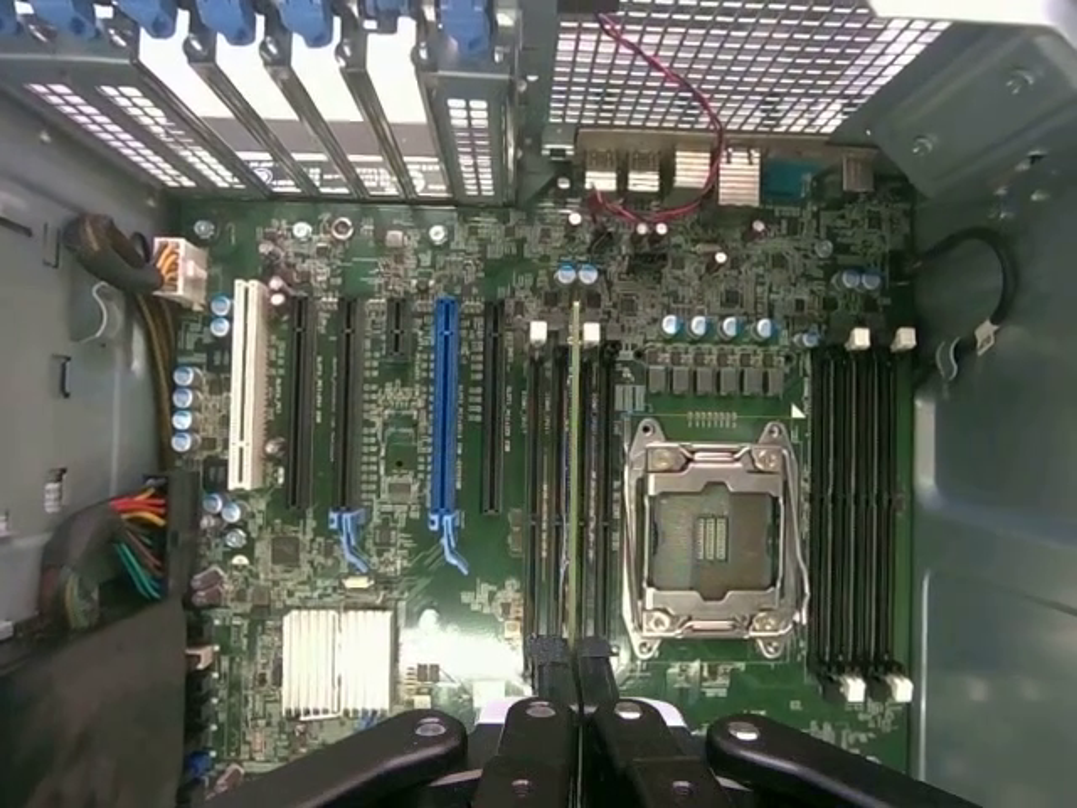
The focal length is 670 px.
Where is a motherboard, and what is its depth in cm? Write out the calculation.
Position in the image: (477, 430)
Edges: (204, 479), (908, 473)
Span in pixels = √((908 - 204)² + (479 - 473)²) = 704 px
Physical span ≈ 30.6 cm
Depth = focal length × physical span / span in pixels = 670 × 30.6 / 704 = 29.1 cm
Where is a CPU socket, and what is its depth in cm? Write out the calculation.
Position in the image: (712, 509)
Edges: (715, 443), (715, 637)
Span in pixels = 637 - 443 = 194 px
Physical span ≈ 8.3 cm
Depth = focal length × physical span / span in pixels = 670 × 8.3 / 194 = 28.7 cm
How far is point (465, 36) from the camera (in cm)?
17.3
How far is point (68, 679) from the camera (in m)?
0.191
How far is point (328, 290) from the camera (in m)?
0.287
